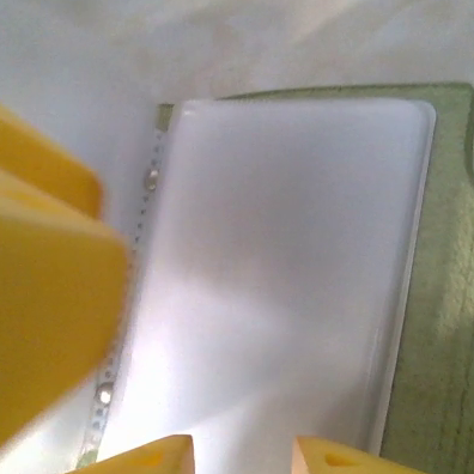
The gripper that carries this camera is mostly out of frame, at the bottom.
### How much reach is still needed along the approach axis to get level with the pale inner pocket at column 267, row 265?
1.2 inches.

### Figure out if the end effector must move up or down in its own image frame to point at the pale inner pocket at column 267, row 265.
Up.

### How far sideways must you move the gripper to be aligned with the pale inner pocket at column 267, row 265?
0.2 inches to the right.

